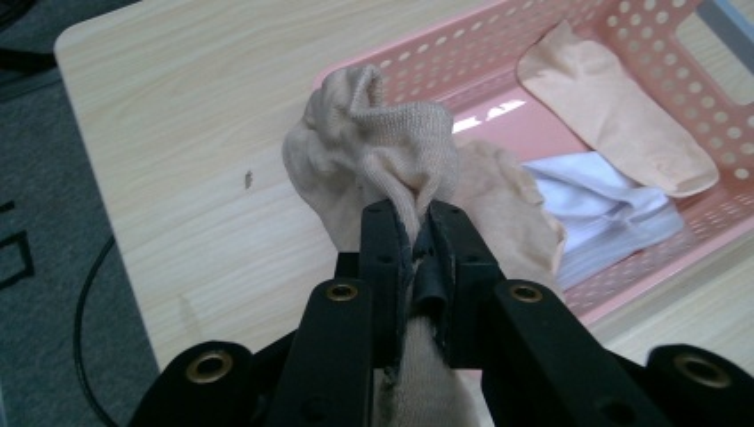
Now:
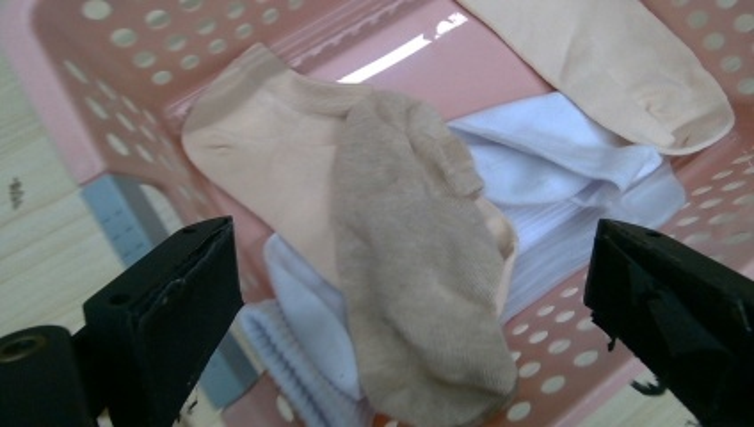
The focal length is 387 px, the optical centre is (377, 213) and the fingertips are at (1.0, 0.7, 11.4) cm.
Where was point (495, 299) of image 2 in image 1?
[551, 260]
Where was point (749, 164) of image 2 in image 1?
[730, 208]
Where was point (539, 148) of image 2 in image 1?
[581, 181]
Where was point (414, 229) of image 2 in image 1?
[502, 216]
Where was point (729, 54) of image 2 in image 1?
[714, 136]
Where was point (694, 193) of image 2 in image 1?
[691, 223]
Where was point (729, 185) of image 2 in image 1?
[715, 219]
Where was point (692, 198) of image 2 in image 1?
[689, 226]
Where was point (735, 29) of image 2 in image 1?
[715, 120]
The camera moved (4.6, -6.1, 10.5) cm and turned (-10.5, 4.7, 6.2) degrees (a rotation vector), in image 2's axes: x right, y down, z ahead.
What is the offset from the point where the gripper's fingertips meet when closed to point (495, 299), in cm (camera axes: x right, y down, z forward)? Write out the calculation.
Same point in image 1: (551, 260)
Lens distortion: small
Corrected for the turn = (551, 260) rotated by (10.5, -4.7, -6.2) degrees = (514, 172)
Shift in y = 172 - 299 = -127 px
Pixels from centre = 172 - 213 = -41 px
Depth = (focal length * move down - pixels from centre * move ahead) / shift = (387 * (-6.1) - (-41) * 10.5) / (-127) = (-2360.7 - (-430.5)) / (-127) = -1930.2 / (-127) = 15.2 cm
Right of the camera = (x - centre x) * depth / focal length = (495 - 377) * 15.2 / 387 = 4.6 cm
Down from the camera = (y - centre y) * depth / focal length = (299 - 213) * 15.2 / 387 = 3.4 cm
Offset = (right, down, depth) - fingertips = (4.6, 3.4, 15.2) - (1.0, 0.7, 11.4) = (3.6, 2.7, 3.8) cm
Between the fingers? no
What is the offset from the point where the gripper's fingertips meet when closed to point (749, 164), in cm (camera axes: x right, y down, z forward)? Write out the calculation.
Same point in image 1: (730, 208)
Lens distortion: small
Corrected for the turn = (730, 208) rotated by (10.5, -4.7, -6.2) degrees = (678, 104)
Shift in x = 678 - 749 = -71 px
Pixels from centre = 678 - 377 = 301 px
Depth = (focal length * move right - pixels from centre * move ahead) / shift = (387 * 4.6 - 301 * 10.5) / (-71) = (1780.2 - 3160.5) / (-71) = -1380.3 / (-71) = 19.4 cm
Right of the camera ≈ 18.8 cm
Down from the camera ≈ -2.5 cm
Offset = (right, down, depth) - fingertips = (18.8, -2.5, 19.4) - (1.0, 0.7, 11.4) = (17.8, -3.2, 8.0) cm
Between the fingers? no
